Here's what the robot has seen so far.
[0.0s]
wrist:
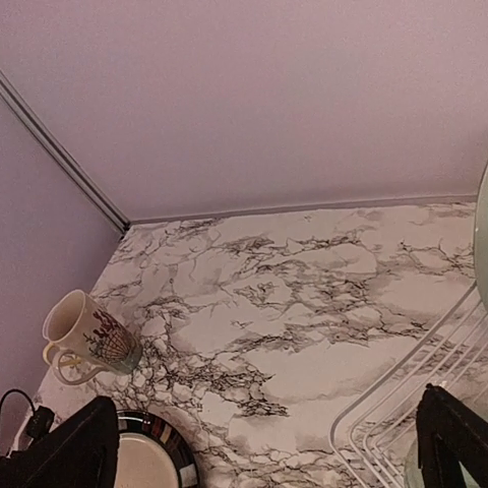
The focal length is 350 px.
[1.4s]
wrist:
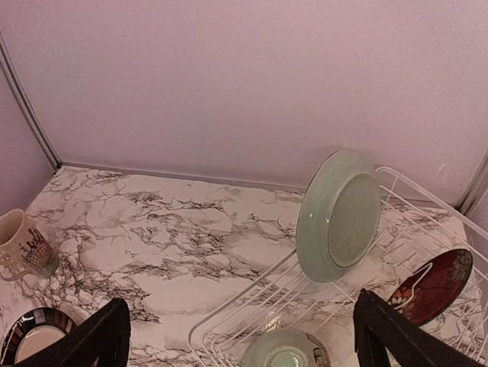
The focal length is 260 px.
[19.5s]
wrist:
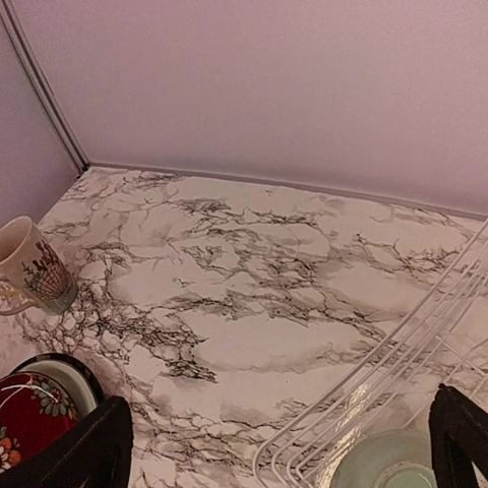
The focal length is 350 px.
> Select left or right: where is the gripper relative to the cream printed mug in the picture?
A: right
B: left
A
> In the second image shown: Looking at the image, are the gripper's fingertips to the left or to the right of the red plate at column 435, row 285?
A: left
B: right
A
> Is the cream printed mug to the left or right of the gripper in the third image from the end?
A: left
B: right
A
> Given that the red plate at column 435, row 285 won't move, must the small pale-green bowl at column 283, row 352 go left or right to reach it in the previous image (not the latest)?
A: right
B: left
A
